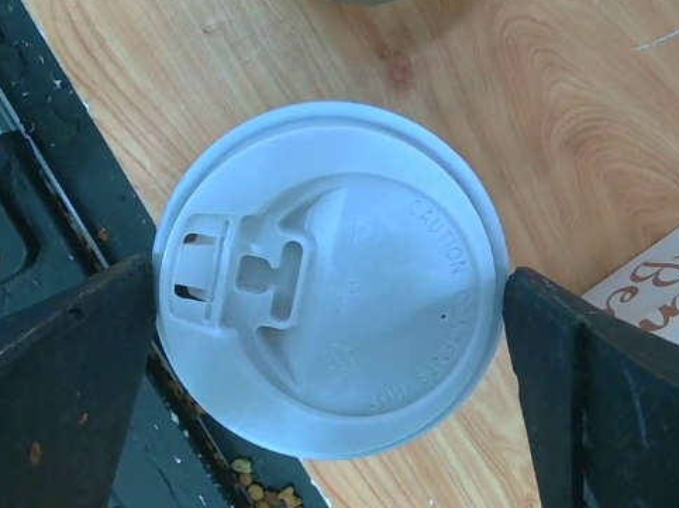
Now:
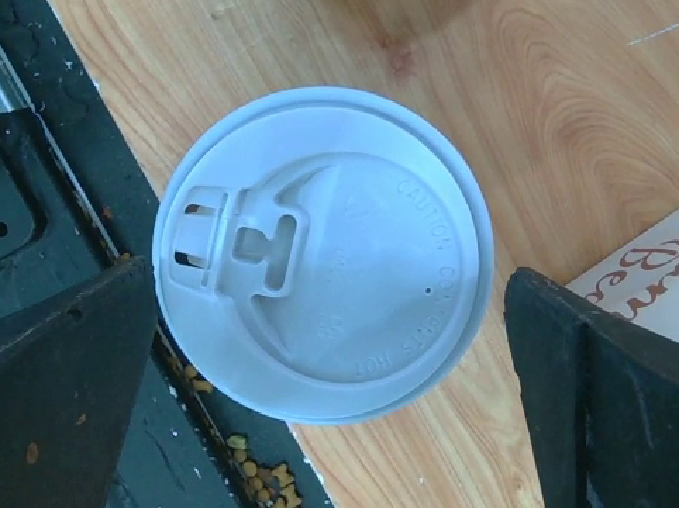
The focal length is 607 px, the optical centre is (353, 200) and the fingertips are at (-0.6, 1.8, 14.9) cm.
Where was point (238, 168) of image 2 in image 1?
[240, 193]
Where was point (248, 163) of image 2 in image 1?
[250, 188]
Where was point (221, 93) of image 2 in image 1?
[216, 111]
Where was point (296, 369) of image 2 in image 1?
[307, 404]
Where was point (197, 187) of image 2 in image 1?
[197, 215]
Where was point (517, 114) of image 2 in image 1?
[522, 124]
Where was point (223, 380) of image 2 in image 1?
[231, 418]
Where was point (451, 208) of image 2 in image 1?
[466, 229]
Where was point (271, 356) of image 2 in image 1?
[280, 391]
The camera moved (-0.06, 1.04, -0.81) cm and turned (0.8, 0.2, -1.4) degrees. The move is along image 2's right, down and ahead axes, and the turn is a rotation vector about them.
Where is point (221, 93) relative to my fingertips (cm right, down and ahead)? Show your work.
Same point in image 1: (216, 111)
Lens distortion: small
With the camera's turn undone = (216, 111) rotated by (-0.8, -0.2, 1.4) degrees = (216, 116)
Shift in y = 116 - 93 = 23 px
Pixels from centre = 116 - 200 = -84 px
Depth = (focal length * move down - pixels from centre * move ahead) / shift = (607 * 1.04 - (-84) * (-0.81)) / 23 = (631.28 - 68.04) / 23 = 563.24 / 23 = 24.5 cm
Right of the camera = (x - centre x) * depth / focal length = (221 - 353) * 24.5 / 607 = -5.3 cm
Down from the camera = (y - centre y) * depth / focal length = (93 - 200) * 24.5 / 607 = -4.3 cm
From the fingertips = (right, down, depth) - fingertips = (-5.3, -4.3, 24.5) - (-0.6, 1.8, 14.9) = (-4.7, -6.1, 9.6) cm
Is that point where the fingertips would close? no
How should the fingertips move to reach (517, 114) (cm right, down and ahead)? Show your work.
Same point in image 1: (522, 124)
Lens distortion: small
With the camera's turn undone = (522, 124) rotated by (-0.8, -0.2, 1.4) degrees = (521, 137)
Shift in y = 137 - 114 = 23 px
Pixels from centre = 137 - 200 = -63 px
Depth = (focal length * move down - pixels from centre * move ahead) / shift = (607 * 1.04 - (-63) * (-0.81)) / 23 = (631.28 - 51.03) / 23 = 580.25 / 23 = 25.2 cm
Right of the camera = (x - centre x) * depth / focal length = (517 - 353) * 25.2 / 607 = 6.8 cm
Down from the camera = (y - centre y) * depth / focal length = (114 - 200) * 25.2 / 607 = -3.6 cm
From the fingertips = (right, down, depth) - fingertips = (6.8, -3.6, 25.2) - (-0.6, 1.8, 14.9) = (7.4, -5.4, 10.3) cm
Is that point where the fingertips would close? no
